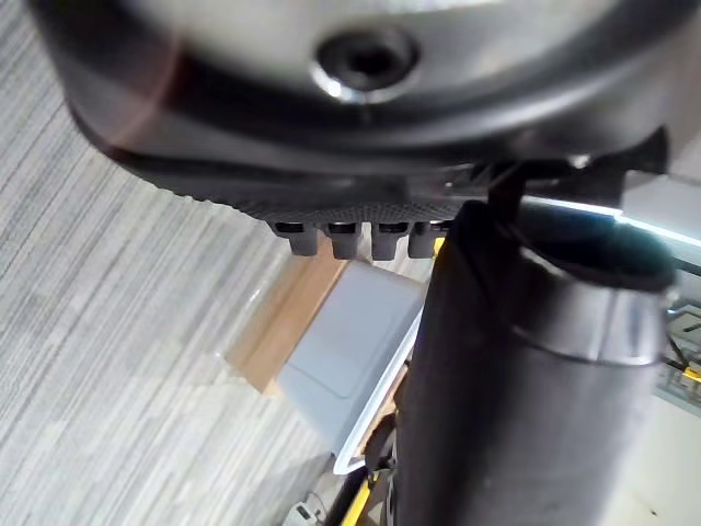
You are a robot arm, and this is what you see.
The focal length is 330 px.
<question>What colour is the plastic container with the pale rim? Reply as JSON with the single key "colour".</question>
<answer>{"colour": "grey"}</answer>
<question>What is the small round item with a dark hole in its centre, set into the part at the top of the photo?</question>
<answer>It is a recessed screw.</answer>
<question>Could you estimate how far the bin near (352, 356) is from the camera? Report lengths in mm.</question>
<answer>Around 945mm</answer>
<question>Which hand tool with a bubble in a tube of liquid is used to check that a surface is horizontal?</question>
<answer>A spirit level</answer>
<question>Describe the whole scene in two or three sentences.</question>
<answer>Dark, glossy machine parts fill the top and right of the view, very close to the camera. Beyond them, a grey plastic container and a flat-sided brown object sit by a floor with a streaky grey pattern. Bits of yellow and other equipment show near the right and bottom edges.</answer>
